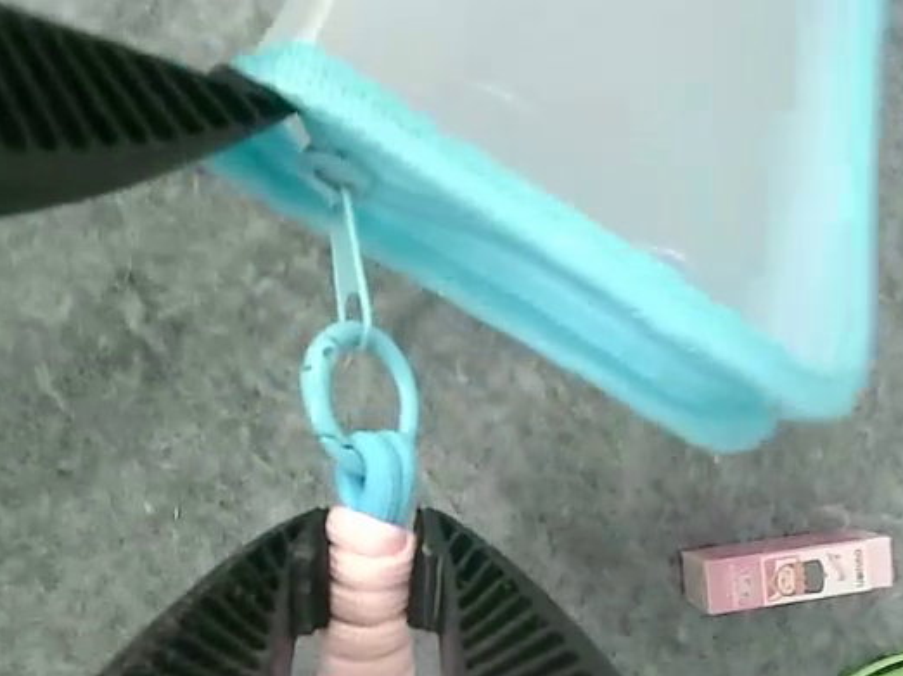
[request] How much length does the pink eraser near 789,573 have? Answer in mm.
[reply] The real-world length of the pink eraser near 789,573 comes to approximately 62 mm.
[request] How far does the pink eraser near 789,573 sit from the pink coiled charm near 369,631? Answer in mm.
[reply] The distance of the pink coiled charm near 369,631 from the pink eraser near 789,573 is about 156 mm.
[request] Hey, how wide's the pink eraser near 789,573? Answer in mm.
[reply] The true width of the pink eraser near 789,573 is 20 mm.
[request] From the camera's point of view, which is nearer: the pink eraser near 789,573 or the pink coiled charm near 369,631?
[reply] In this photo, of the pink eraser near 789,573 and the pink coiled charm near 369,631, the one closer to the camera is the pink coiled charm.
